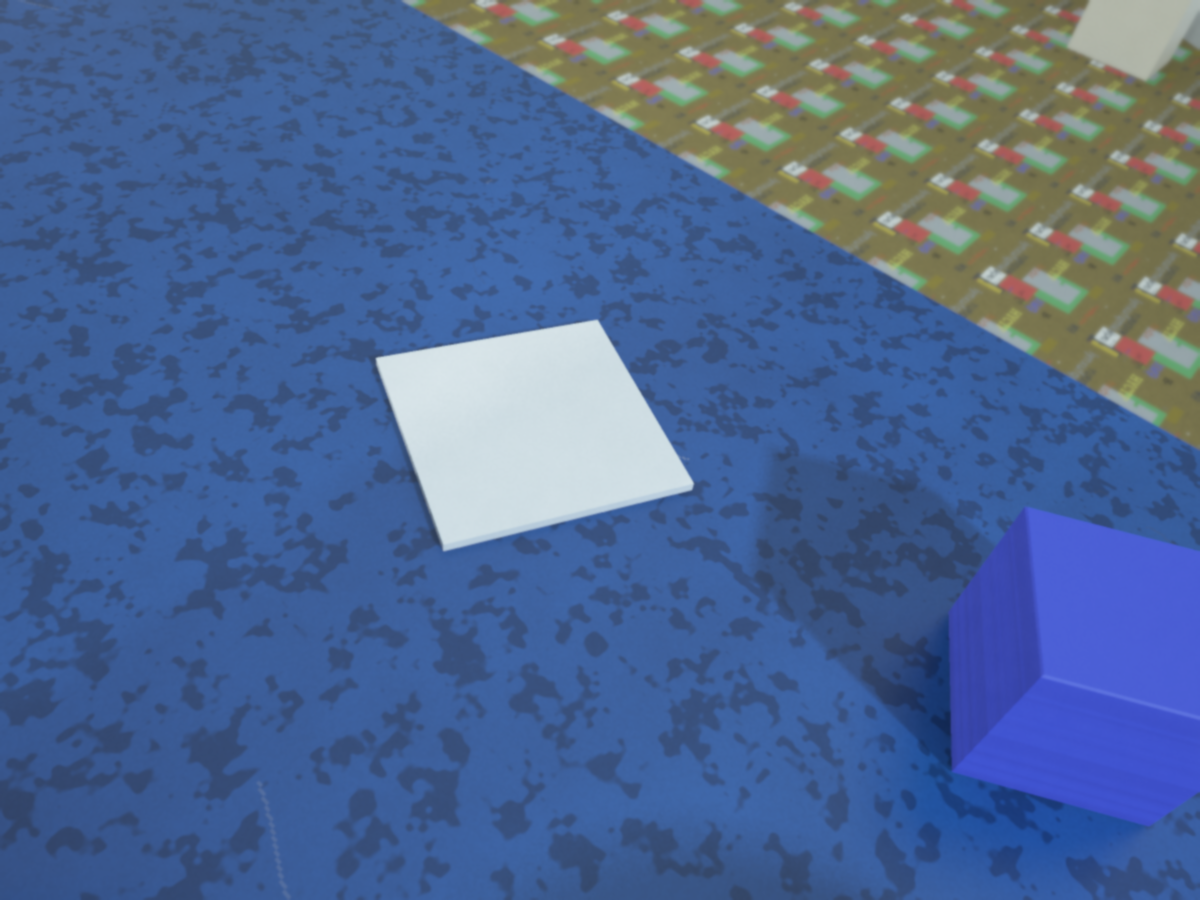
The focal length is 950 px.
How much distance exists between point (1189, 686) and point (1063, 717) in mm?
19

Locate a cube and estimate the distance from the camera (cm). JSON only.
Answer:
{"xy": [1080, 668], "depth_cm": 14.8}

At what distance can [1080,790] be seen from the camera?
0.548 ft

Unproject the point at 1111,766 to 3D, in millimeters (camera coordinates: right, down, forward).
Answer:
(86, 53, 160)

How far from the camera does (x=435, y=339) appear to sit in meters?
0.233

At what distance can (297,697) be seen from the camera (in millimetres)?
167

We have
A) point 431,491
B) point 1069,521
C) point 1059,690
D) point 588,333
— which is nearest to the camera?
point 1059,690

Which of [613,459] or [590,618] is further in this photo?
[613,459]

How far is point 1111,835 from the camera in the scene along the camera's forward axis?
16.9 cm

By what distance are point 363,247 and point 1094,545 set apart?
0.187 meters

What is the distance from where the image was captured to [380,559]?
0.618 feet

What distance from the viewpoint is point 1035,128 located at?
6.677 feet

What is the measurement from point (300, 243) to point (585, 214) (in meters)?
0.080

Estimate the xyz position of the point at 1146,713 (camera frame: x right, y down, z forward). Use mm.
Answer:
(84, 41, 147)

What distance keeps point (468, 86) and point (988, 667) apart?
246mm

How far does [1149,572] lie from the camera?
16.4 centimetres

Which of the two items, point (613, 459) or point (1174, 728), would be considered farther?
point (613, 459)

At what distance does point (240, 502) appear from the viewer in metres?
0.193
